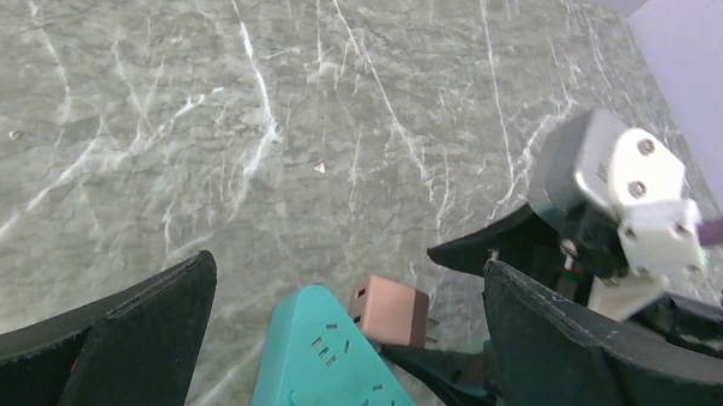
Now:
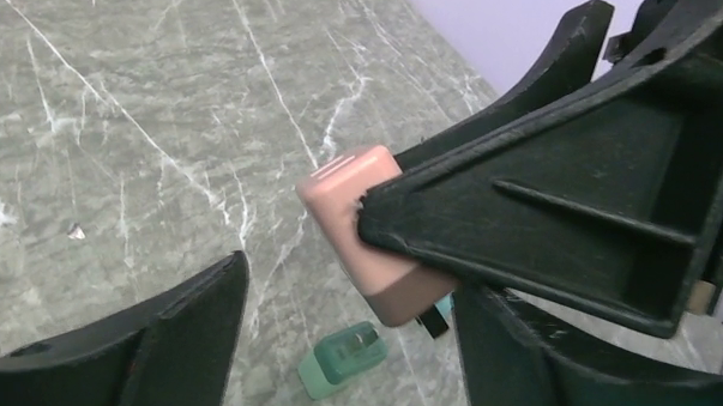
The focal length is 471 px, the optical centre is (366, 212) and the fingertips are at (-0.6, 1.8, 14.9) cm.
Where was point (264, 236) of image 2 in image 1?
[456, 223]
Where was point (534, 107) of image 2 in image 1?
out of view
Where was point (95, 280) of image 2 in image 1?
[325, 213]
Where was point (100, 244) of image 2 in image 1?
[334, 183]
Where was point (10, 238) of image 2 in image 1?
[275, 154]
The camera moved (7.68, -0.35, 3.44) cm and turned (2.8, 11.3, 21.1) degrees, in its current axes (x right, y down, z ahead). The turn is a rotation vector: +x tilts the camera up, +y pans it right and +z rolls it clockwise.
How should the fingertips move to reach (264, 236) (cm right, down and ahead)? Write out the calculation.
Match in image 1: (456, 223)
Lens distortion: small
Without the rotation = (456, 223) rotated by (-2.8, -11.3, -21.1) degrees = (366, 229)
Shift in x = 366 - 264 = 102 px
Pixels from centre = 366 - 366 = 0 px
Depth = (focal length · move right - pixels from centre · move ahead) / shift = (471 · 7.68 - 0 · 3.44) / 102 = (3617.28 - 0) / 102 = 3617.28 / 102 = 35.5 cm
Right of the camera = (x - centre x) · depth / focal length = (264 - 366) · 35.5 / 471 = -7.7 cm
Down from the camera = (y - centre y) · depth / focal length = (236 - 212) · 35.5 / 471 = 1.8 cm
Offset = (right, down, depth) - fingertips = (-7.7, 1.8, 35.5) - (-0.6, 1.8, 14.9) = (-7.1, 0.0, 20.6) cm
Would closing now pinch that exact spot? no
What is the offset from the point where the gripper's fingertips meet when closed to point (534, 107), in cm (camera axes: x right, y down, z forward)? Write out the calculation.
Match in image 1: out of view, so can't triangulate
Depth ≈ 16.1 cm
Right of the camera = (x - centre x) · depth / focal length = (534 - 366) · 16.1 / 471 = 5.7 cm
Down from the camera = (y - centre y) · depth / focal length = (107 - 212) · 16.1 / 471 = -3.6 cm
Offset = (right, down, depth) - fingertips = (5.7, -3.6, 16.1) - (-0.6, 1.8, 14.9) = (6.3, -5.4, 1.2) cm
Would closing now pinch that exact spot? no
